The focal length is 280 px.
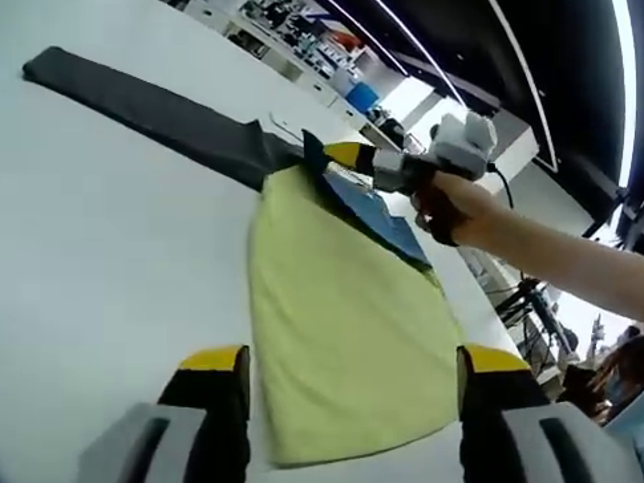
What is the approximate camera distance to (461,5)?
218.7 centimetres

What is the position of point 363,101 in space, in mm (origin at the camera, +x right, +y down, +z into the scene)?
(361, -1302, 2360)

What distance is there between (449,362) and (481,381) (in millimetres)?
255

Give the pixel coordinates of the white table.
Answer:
(72, 263)

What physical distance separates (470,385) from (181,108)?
35.5 cm

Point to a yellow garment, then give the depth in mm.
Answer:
[337,317], 222 mm

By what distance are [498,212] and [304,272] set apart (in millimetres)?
202

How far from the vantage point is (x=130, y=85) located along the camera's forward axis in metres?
0.225

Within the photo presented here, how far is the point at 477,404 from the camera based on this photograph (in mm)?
69

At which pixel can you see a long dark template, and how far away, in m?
[138, 104], 0.218 m

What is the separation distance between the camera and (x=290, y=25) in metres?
4.343

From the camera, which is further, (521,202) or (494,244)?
(521,202)

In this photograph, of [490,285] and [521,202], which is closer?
[490,285]

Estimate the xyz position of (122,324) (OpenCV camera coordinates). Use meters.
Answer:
(-0.098, 0.041, 0.107)

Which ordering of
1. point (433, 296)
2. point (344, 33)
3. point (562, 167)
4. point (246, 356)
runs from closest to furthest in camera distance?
point (246, 356) → point (433, 296) → point (562, 167) → point (344, 33)

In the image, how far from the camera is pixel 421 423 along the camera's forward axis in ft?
0.619

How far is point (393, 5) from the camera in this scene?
3334 mm

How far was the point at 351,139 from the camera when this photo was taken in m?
0.868

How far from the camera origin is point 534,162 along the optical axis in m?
3.977

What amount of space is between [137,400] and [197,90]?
0.391 meters
